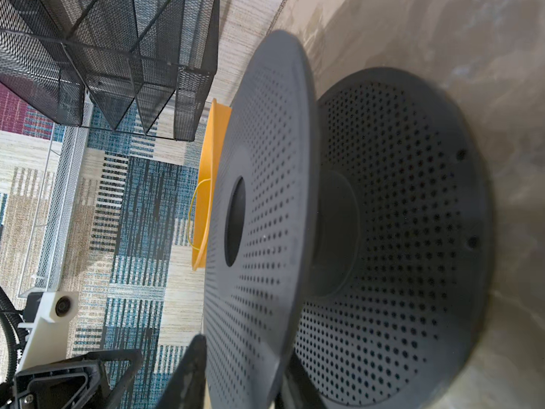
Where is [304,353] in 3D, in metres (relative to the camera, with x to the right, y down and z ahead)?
(0.019, 0.089, 0.166)

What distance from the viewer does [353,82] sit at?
162 millimetres

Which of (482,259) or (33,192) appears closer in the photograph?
(482,259)

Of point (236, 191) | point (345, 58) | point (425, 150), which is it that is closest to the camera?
point (425, 150)

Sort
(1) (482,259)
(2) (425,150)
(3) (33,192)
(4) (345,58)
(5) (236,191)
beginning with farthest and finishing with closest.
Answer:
(3) (33,192), (4) (345,58), (5) (236,191), (2) (425,150), (1) (482,259)

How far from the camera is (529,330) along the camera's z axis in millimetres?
85

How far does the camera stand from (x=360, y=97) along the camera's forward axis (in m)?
0.15

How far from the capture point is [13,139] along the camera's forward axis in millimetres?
541

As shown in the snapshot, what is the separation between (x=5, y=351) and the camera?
51.5 cm

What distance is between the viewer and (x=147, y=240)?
649 mm

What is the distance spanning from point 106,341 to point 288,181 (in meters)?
0.76

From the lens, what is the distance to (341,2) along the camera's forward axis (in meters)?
0.20

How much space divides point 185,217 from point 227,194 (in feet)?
1.81

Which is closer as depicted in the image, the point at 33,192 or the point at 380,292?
the point at 380,292

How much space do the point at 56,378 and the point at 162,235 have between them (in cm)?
47.9

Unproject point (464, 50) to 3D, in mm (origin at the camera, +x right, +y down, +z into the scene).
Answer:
(76, -58, 113)

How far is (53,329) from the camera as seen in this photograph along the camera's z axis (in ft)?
0.84

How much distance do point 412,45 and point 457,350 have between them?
0.13 metres

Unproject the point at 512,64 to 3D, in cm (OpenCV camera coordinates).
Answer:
(8.0, -4.4, 9.8)

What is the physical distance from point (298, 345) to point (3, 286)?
0.74 metres

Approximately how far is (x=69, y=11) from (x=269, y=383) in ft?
2.01

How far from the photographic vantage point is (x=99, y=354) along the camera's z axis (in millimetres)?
261

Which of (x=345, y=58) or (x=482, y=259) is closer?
(x=482, y=259)
